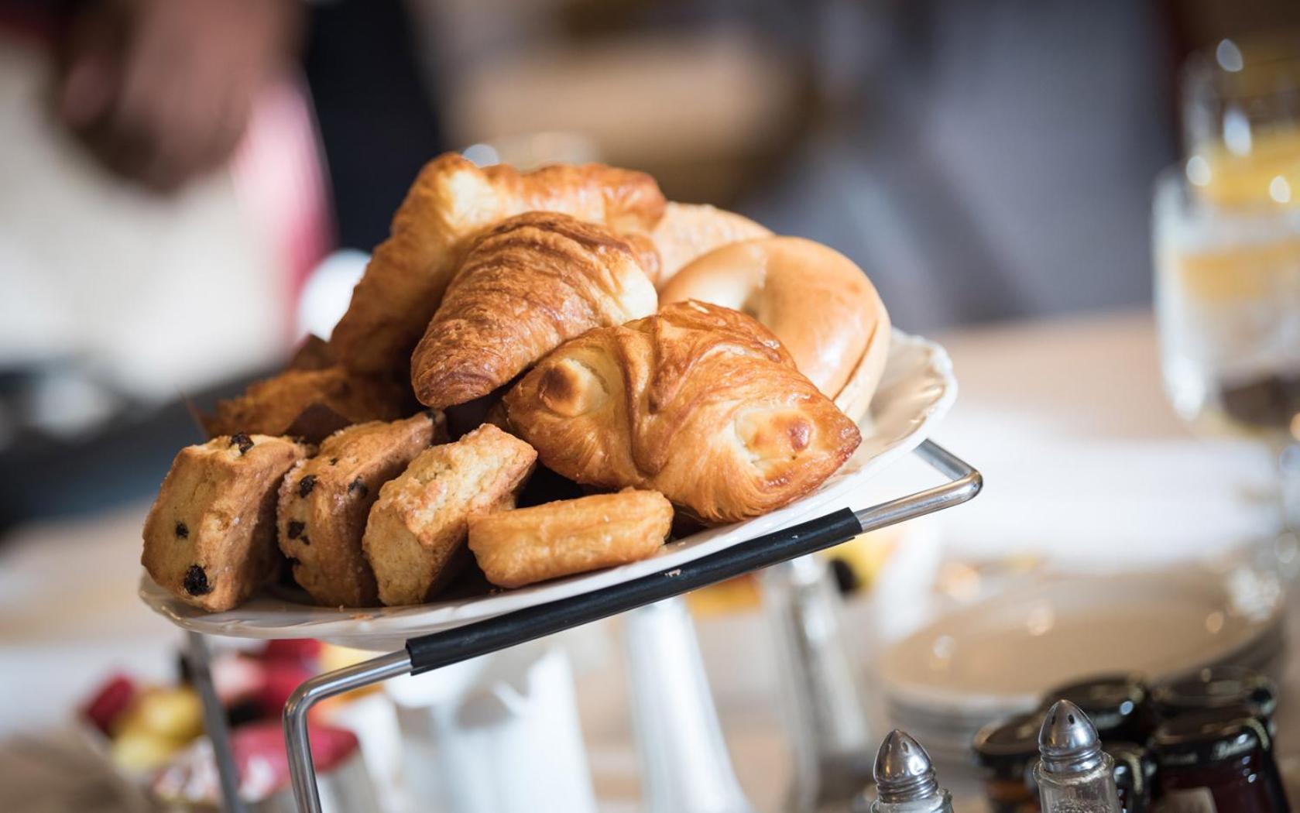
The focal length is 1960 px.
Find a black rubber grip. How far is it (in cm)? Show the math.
Location: (629, 595)
Edge pixels: (411, 661), (859, 524)
Span in pixels = √((859 - 411)² + (661 - 524)²) = 468 px
Physical span ≈ 14.0 cm
Distance = focal length × physical span / span in pixels = 1960 × 14.0 / 468 = 58.6 cm
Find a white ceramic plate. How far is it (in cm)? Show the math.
Location: (388, 629)
Edge pixels: (166, 617), (947, 409)
Span in pixels = √((947 - 166)² + (617 - 409)²) = 808 px
Physical span ≈ 25.6 cm
Distance = focal length × physical span / span in pixels = 1960 × 25.6 / 808 = 62.1 cm
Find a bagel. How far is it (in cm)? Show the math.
Location: (800, 310)
Edge pixels: (708, 252), (883, 361)
Span in pixels = √((883 - 708)² + (361 - 252)²) = 206 px
Physical span ≈ 7.2 cm
Distance = focal length × physical span / span in pixels = 1960 × 7.2 / 206 = 68.5 cm
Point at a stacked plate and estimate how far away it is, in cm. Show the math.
Location: (1074, 646)
Edge pixels: (883, 692), (1281, 595)
Span in pixels = √((1281 - 883)² + (692 - 595)²) = 410 px
Physical span ≈ 19.0 cm
Distance = focal length × physical span / span in pixels = 1960 × 19.0 / 410 = 90.8 cm
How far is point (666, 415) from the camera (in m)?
0.61
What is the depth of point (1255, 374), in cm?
100.9
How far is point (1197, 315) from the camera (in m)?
1.03
